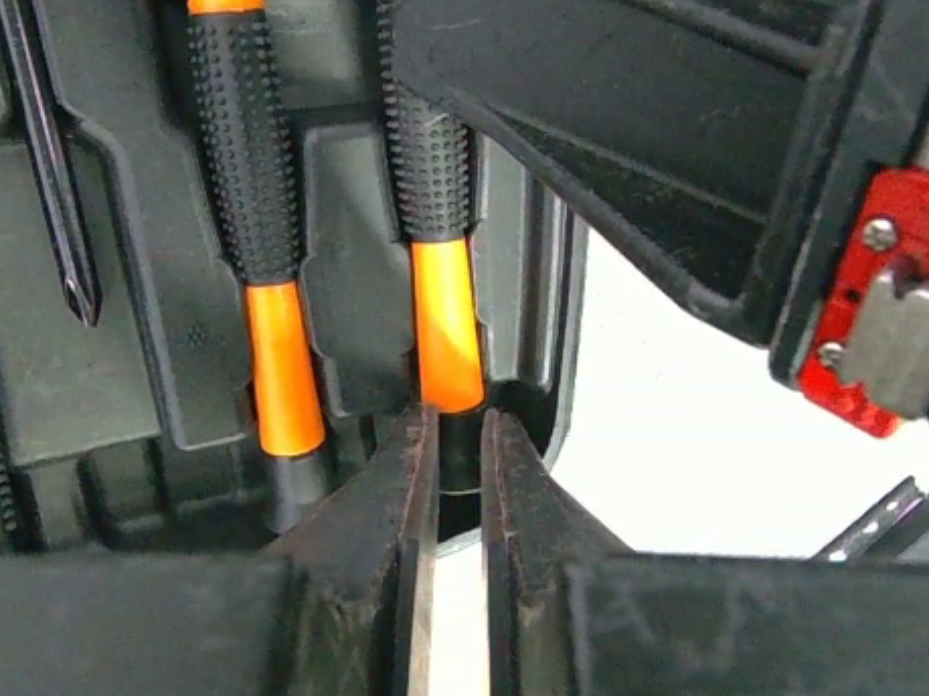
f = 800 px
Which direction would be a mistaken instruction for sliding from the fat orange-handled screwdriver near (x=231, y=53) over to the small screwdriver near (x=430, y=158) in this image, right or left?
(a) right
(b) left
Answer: b
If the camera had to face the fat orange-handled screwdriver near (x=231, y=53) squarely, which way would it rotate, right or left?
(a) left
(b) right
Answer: a
